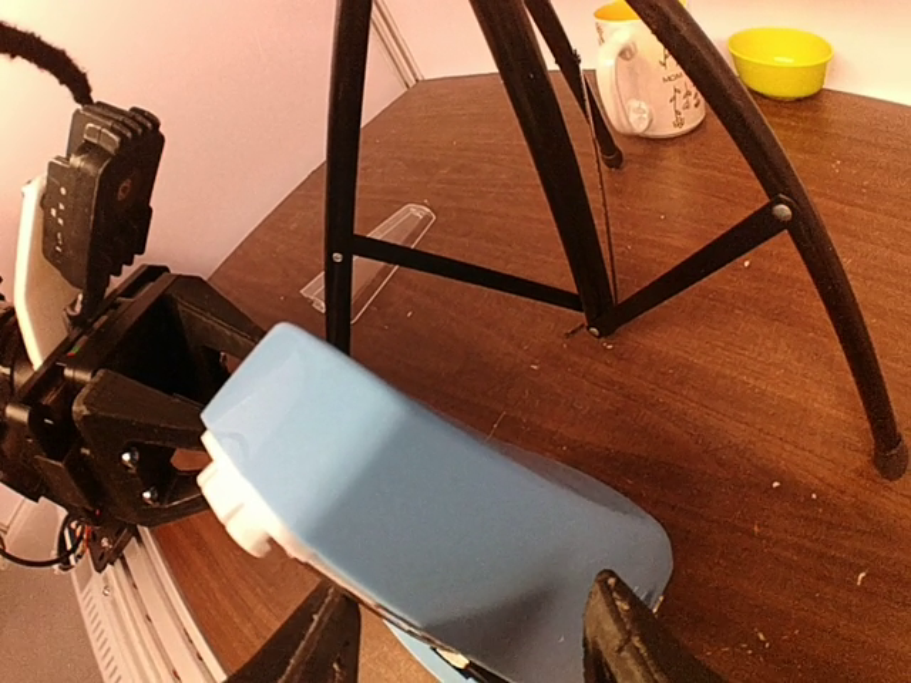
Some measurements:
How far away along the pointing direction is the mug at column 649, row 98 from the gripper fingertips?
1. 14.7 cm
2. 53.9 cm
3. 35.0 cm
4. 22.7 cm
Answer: 3. 35.0 cm
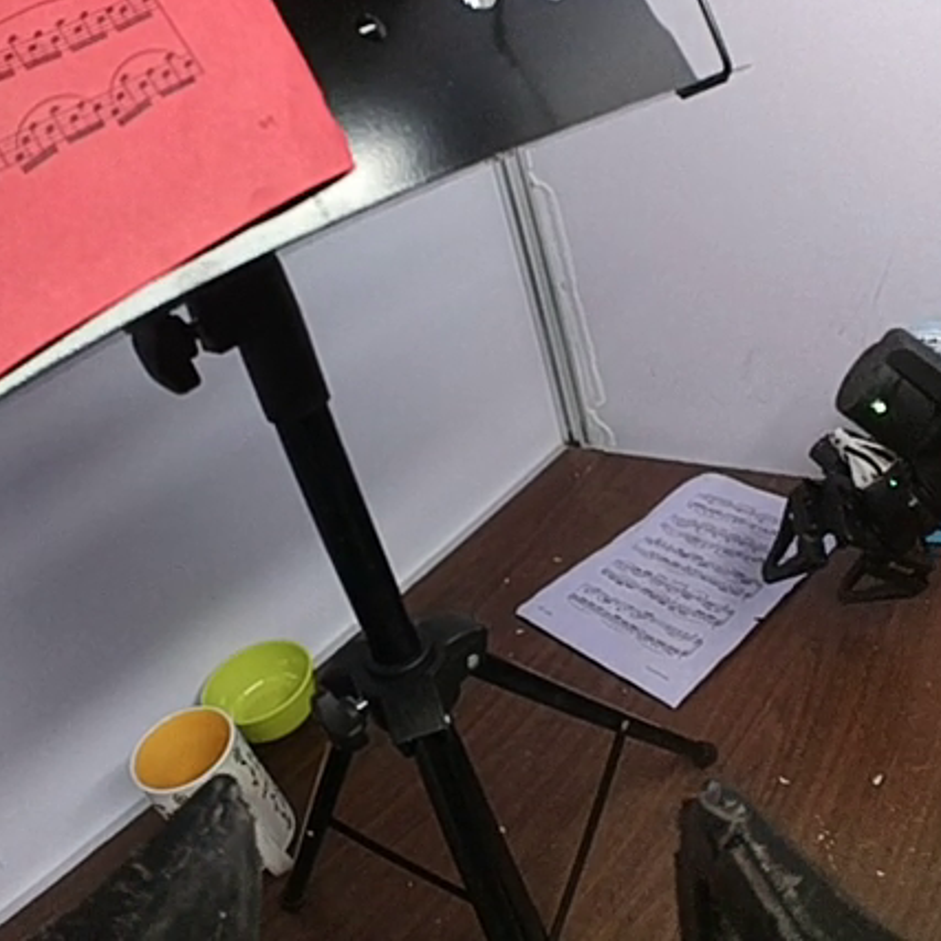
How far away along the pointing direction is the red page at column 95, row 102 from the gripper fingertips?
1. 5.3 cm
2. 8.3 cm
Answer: 2. 8.3 cm
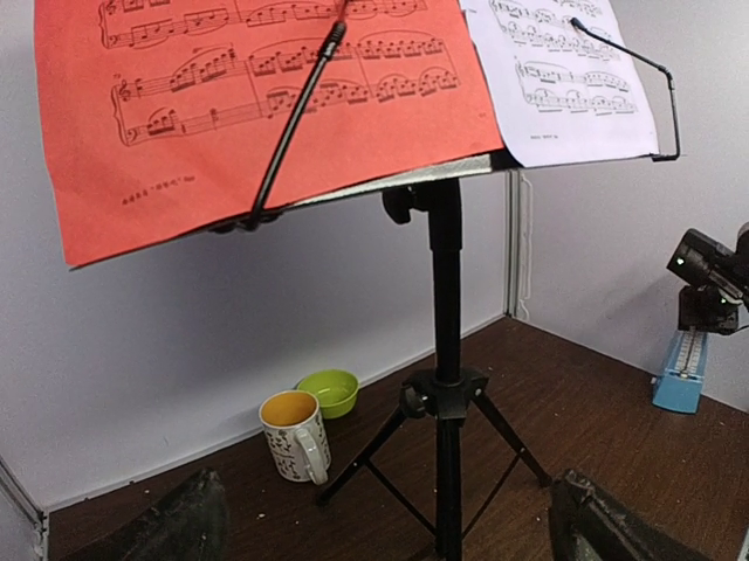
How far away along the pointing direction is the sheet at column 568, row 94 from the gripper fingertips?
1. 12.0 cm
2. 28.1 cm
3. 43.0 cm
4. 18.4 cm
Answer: 4. 18.4 cm
